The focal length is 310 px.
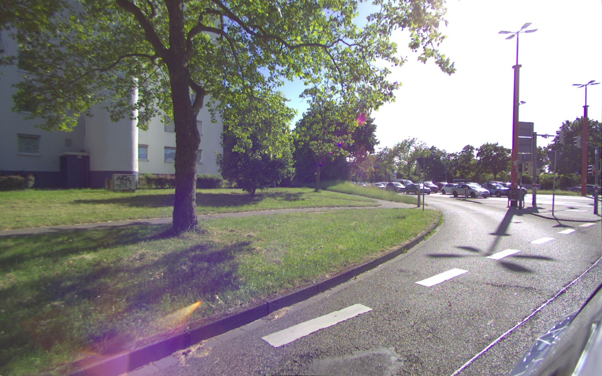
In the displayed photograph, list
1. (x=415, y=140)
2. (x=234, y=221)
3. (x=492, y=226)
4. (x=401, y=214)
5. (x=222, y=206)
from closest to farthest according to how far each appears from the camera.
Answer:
(x=234, y=221) → (x=492, y=226) → (x=401, y=214) → (x=222, y=206) → (x=415, y=140)

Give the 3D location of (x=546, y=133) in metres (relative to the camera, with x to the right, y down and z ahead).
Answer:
(21.33, -4.15, 26.60)

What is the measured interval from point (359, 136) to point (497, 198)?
778 inches

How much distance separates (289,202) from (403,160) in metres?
58.4

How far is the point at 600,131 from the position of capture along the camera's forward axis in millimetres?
59056

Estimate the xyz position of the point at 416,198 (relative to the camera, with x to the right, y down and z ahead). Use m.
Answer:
(10.25, 1.15, 26.66)

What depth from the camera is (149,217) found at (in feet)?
39.8

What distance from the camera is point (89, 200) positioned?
14.1m

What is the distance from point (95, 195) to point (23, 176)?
27.5ft

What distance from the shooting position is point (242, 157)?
2186cm

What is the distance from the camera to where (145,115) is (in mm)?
14241

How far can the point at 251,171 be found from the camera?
19748 mm

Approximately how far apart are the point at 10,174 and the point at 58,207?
13.7 metres

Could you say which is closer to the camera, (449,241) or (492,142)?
(449,241)

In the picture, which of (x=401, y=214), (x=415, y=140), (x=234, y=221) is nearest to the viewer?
(x=234, y=221)

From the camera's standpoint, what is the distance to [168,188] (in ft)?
76.5

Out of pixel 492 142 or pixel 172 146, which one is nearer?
pixel 172 146

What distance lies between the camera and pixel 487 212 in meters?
16.9

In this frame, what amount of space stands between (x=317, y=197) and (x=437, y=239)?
13.7 meters

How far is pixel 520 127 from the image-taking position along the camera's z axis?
979 inches

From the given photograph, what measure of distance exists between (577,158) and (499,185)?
44232mm

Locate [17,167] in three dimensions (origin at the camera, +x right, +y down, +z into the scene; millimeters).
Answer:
(-19121, -1130, 21313)

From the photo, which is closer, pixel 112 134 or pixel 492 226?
pixel 492 226
